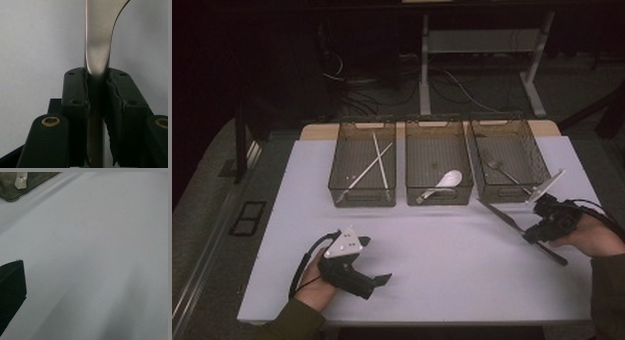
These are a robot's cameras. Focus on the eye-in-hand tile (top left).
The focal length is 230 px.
<question>The spot at (x=9, y=70) is how far from the spot at (x=40, y=35)?
A) 41 millimetres B) 28 millimetres C) 61 millimetres D) 91 millimetres</question>
<answer>B)</answer>
<question>How far is the spot at (x=61, y=45) from where the picture was taken?
A) 89 millimetres B) 60 millimetres C) 132 millimetres</question>
<answer>C)</answer>
<question>Where along the depth axis is the spot at (x=40, y=35), counting from the camera?
A) 201 millimetres B) 133 millimetres</question>
<answer>B)</answer>
<question>Can you tell if the spot at (x=139, y=103) is closer to the camera than the spot at (x=9, y=70)?
A) Yes B) No</question>
<answer>A)</answer>
<question>How far does the camera sit from the spot at (x=124, y=145)?
A) 76 millimetres B) 45 millimetres</question>
<answer>A)</answer>
<question>Depth of the spot at (x=0, y=122) from the viewer?
A) 78 millimetres B) 46 millimetres C) 135 millimetres</question>
<answer>C)</answer>
